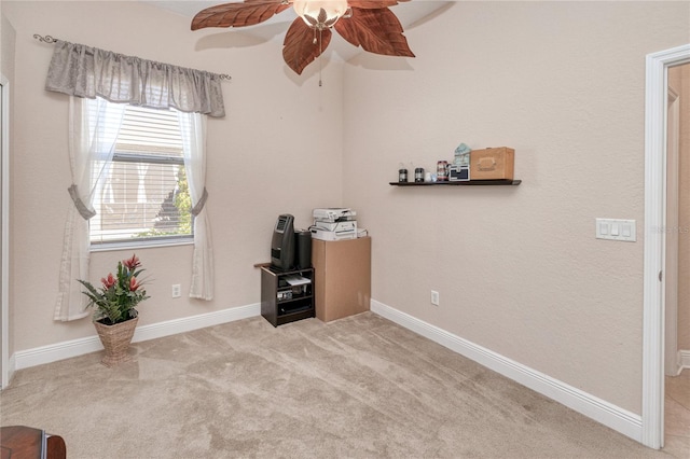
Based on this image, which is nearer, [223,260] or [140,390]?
[140,390]

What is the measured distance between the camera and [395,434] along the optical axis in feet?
5.99

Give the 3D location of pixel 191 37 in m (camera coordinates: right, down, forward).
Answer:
(-1.40, -1.76, 3.08)

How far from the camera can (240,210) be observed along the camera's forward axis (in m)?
3.42

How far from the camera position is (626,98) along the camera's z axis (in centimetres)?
179

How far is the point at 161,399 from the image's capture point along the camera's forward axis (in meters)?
2.12

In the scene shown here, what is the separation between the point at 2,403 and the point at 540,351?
3.40 meters

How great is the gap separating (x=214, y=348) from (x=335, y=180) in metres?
2.25

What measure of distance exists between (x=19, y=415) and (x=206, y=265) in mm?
1537

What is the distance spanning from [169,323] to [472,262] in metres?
2.72

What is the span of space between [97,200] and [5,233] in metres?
0.62

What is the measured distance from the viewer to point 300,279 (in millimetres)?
3535

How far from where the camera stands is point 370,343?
2945 millimetres

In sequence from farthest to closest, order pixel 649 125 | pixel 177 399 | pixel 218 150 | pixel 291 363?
pixel 218 150 → pixel 291 363 → pixel 177 399 → pixel 649 125

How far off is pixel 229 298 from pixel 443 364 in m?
2.13

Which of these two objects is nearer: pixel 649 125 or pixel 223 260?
pixel 649 125

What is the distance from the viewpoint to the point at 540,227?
2.21 m

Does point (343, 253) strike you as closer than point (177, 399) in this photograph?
No

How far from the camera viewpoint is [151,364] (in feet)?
8.37

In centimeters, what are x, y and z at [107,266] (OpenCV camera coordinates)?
(-197, 31, 279)

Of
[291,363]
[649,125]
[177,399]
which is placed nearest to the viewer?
[649,125]

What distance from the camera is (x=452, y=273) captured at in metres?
2.83

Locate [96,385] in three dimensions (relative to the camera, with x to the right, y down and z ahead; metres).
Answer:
(-1.68, 1.05, 2.28)
